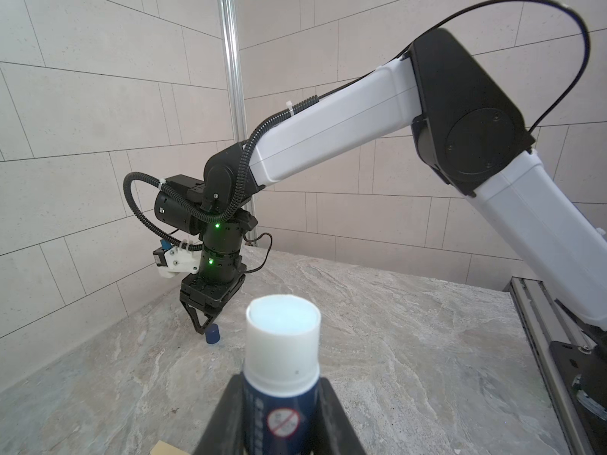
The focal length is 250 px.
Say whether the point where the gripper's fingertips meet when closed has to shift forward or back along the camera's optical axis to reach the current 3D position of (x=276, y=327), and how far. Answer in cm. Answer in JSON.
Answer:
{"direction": "back", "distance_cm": 1.9}

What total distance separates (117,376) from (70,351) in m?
0.176

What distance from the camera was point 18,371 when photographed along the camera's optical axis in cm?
37.6

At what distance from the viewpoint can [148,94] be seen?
560mm

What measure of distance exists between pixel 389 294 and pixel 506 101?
42.3cm

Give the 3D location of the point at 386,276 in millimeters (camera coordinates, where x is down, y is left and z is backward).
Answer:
(117, -200, -648)

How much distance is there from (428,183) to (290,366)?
666mm

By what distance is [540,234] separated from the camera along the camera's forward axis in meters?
0.280

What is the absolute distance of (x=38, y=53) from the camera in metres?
0.392

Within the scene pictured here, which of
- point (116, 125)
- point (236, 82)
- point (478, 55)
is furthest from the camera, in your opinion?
point (236, 82)

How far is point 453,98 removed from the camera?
23.2 centimetres

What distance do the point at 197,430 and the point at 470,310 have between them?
517 millimetres

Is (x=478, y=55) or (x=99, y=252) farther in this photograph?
(x=478, y=55)

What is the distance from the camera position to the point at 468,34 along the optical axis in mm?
554

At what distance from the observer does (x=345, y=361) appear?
0.410 m

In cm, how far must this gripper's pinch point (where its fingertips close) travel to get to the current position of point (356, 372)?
35.1

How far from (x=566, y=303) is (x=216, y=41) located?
0.880m

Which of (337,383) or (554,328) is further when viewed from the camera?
(554,328)

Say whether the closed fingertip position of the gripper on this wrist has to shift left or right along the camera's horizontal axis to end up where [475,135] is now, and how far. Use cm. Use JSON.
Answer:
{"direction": "right", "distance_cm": 15.5}

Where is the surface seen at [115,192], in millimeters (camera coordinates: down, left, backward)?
(-70, 410, -511)

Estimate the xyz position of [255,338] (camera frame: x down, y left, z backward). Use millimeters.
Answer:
(31, 15, -72)

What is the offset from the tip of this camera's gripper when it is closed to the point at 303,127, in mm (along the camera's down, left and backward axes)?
(-154, -9, -185)

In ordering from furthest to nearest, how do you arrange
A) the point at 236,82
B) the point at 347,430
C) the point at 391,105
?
the point at 236,82
the point at 391,105
the point at 347,430

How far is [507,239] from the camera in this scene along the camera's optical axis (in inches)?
11.60

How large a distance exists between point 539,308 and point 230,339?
583mm

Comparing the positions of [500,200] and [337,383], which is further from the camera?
[337,383]

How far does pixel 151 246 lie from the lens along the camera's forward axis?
1.943 ft
